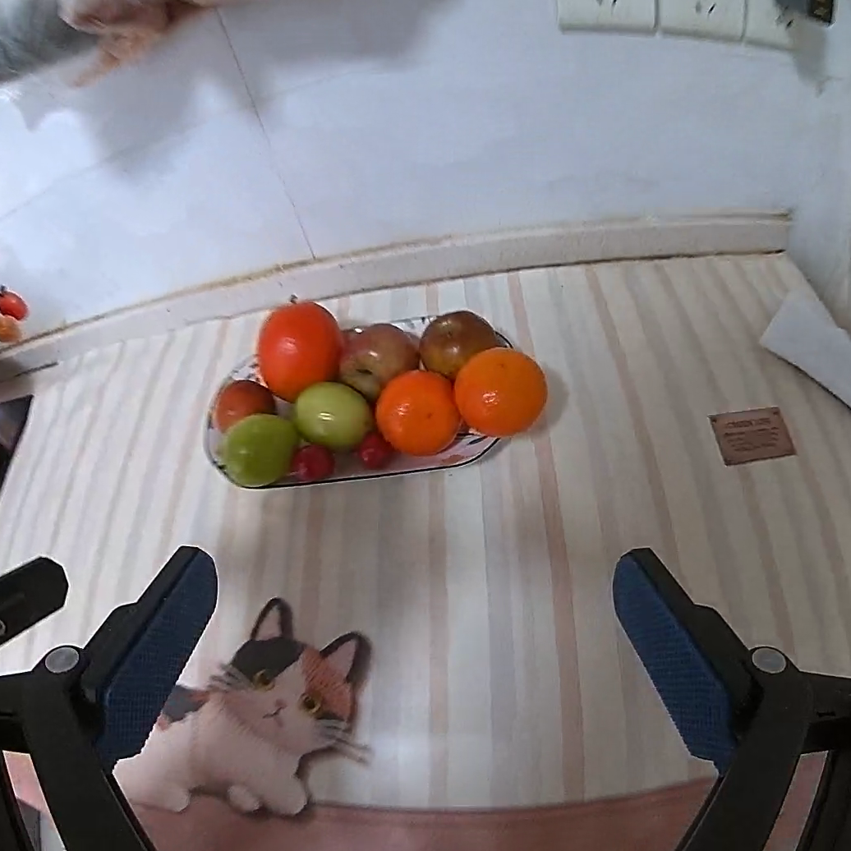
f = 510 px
Prompt: Suppose the brown label near <752, 435> is to be moved into the orange near <500, 391>'s column of the photo. Is the needed shift toward the left?
Response: Yes.

Prompt: Would the NumPy slice img[:, :img.shape[1] // 2] include the brown label near <752, 435>?
Response: No.

